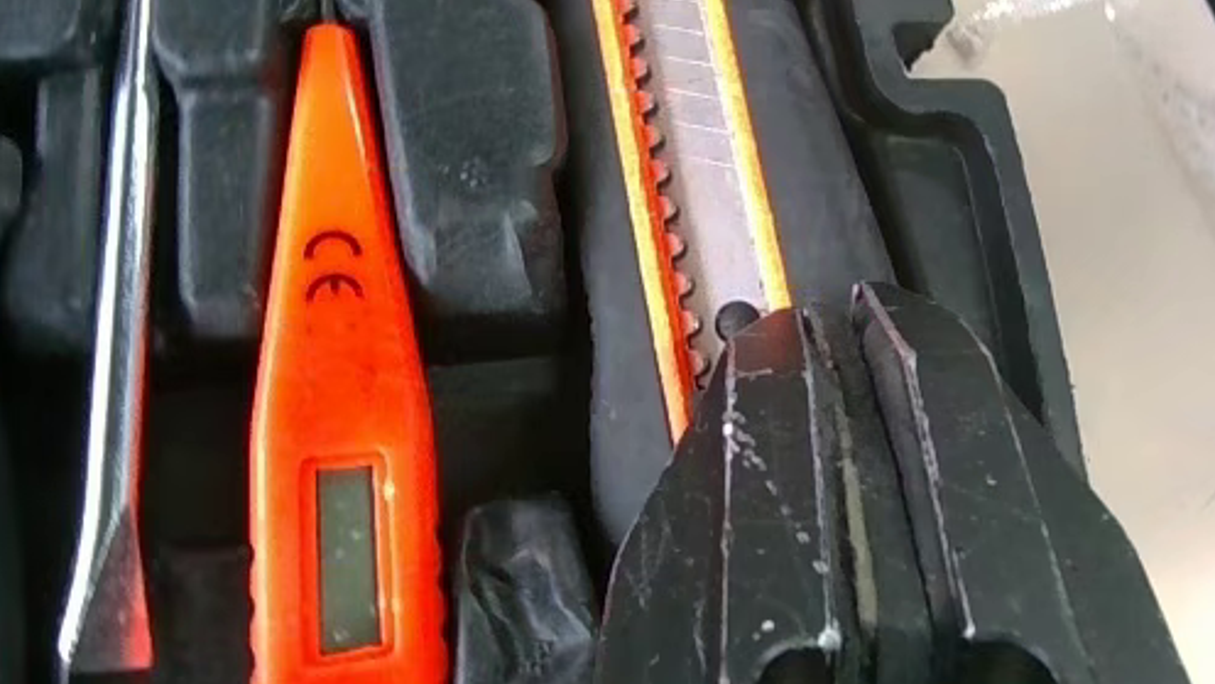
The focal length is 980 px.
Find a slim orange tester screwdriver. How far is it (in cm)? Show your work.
Position in the image: (346, 565)
Edge pixels: (250, 448), (431, 447)
Span in the image = √((431 − 250)² + (448 − 447)²) = 181 px
True span ≈ 1.6 cm
Depth = focal length × true span / span in the image = 980 × 1.6 / 181 = 8.7 cm
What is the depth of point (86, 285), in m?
0.094
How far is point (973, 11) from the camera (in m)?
0.153
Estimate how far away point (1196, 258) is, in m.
0.148
